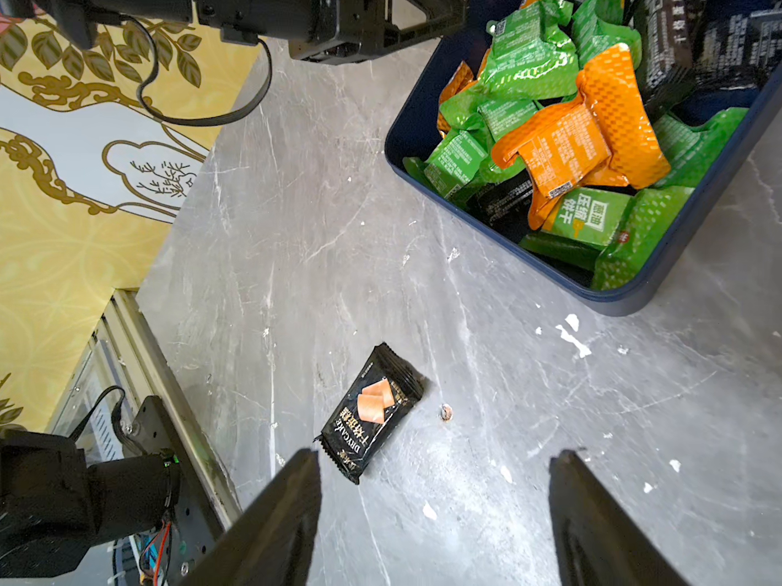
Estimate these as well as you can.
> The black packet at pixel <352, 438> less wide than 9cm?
Yes.
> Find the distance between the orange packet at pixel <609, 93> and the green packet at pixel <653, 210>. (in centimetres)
6.3
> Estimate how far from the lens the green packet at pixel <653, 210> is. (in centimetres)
19.8
